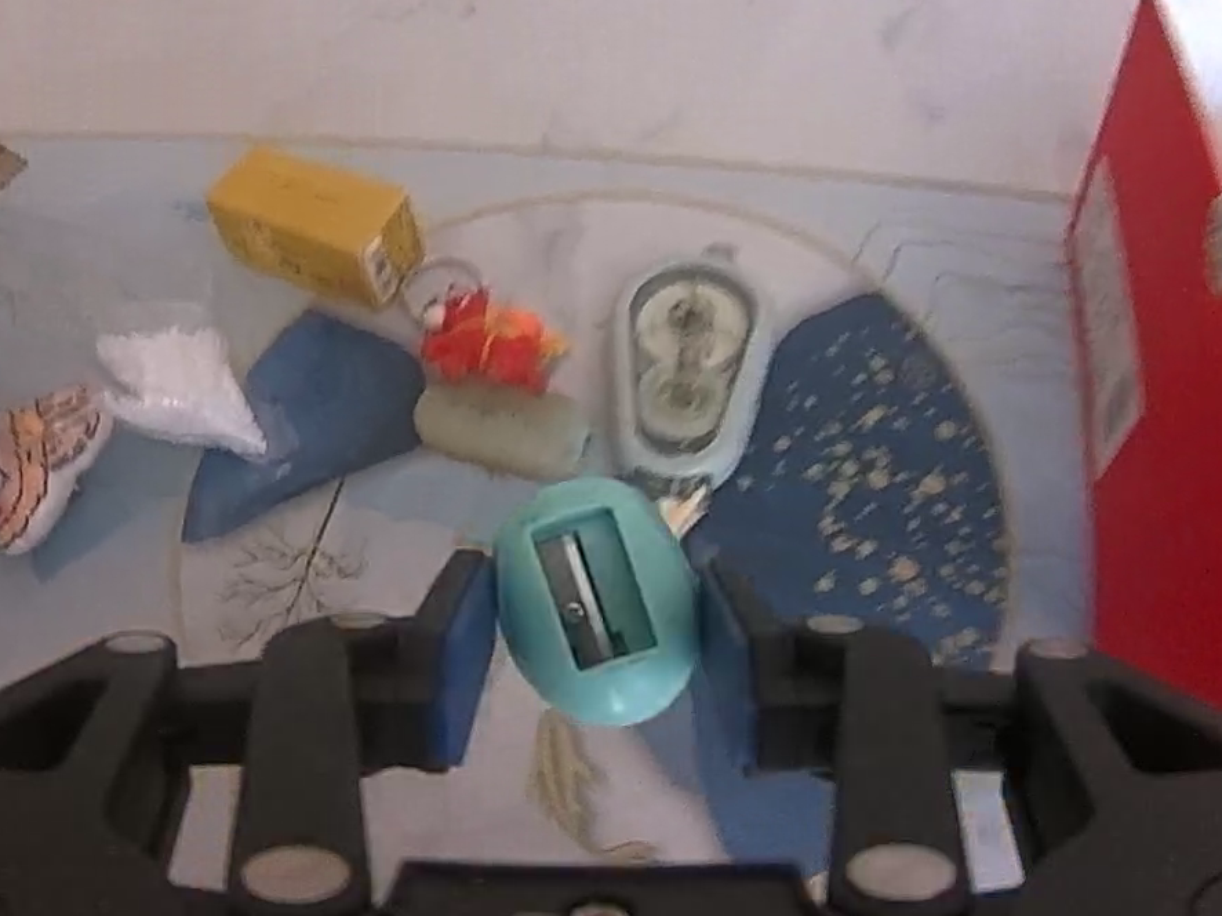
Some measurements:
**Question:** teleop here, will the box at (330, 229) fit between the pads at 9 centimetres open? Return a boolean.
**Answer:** True

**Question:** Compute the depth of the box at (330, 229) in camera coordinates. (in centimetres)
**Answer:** Around 32.7 centimetres.

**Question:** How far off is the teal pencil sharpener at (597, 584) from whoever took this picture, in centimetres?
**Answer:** Around 12.9 centimetres.

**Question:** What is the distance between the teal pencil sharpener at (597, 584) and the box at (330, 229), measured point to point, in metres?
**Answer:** Around 0.227 metres.

